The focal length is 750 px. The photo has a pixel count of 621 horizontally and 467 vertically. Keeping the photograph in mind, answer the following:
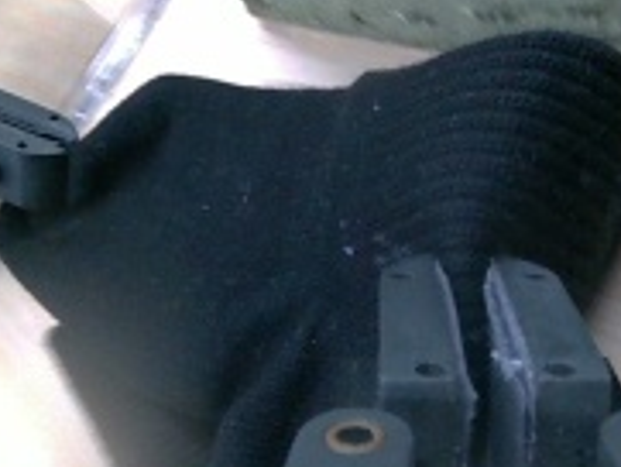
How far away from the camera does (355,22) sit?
0.232 m

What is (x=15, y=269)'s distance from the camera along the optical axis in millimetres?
233

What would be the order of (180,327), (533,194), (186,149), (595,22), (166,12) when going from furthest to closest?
1. (166,12)
2. (186,149)
3. (180,327)
4. (595,22)
5. (533,194)

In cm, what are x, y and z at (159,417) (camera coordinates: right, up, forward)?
(-3.7, -4.6, 19.1)

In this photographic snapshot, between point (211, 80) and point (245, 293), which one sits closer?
point (245, 293)

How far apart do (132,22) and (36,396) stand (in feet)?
0.530

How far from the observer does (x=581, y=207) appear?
0.140 metres

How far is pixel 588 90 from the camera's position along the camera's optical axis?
13.8 centimetres

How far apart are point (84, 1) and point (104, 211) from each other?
17.9 centimetres

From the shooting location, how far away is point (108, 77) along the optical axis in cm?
31.7

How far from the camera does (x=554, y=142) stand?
0.136 meters

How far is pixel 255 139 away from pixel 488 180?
90 mm

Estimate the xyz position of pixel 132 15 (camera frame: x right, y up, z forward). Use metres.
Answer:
(-0.074, 0.092, 0.331)

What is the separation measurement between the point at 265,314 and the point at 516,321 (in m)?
0.100

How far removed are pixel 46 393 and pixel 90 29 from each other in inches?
6.84

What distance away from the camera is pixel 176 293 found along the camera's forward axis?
0.188 m

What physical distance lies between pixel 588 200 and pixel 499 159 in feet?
0.073

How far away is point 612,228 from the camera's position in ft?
0.497

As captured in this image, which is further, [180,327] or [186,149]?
[186,149]

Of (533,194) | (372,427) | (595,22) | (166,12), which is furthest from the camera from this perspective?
(166,12)

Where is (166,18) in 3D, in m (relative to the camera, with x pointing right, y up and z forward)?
(-0.057, 0.087, 0.317)

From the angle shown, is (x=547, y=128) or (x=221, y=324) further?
(x=221, y=324)

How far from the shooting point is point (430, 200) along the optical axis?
0.462ft
